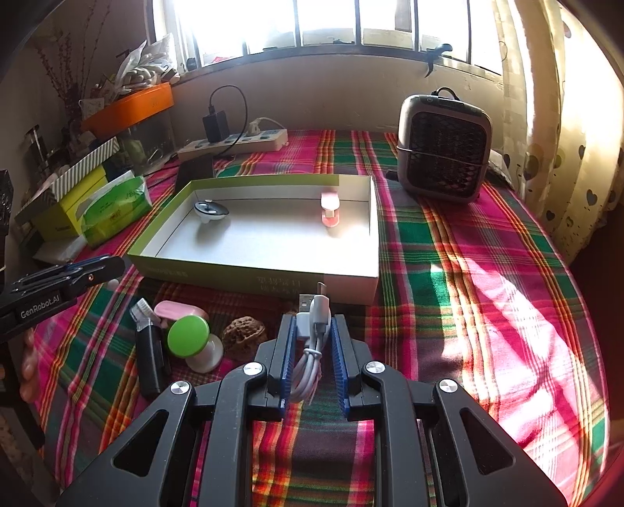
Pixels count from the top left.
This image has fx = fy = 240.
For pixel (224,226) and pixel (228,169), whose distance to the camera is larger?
Pixel (228,169)

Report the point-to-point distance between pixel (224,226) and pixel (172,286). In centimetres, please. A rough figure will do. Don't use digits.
Nine centimetres

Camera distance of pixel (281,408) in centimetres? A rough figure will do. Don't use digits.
Seven centimetres

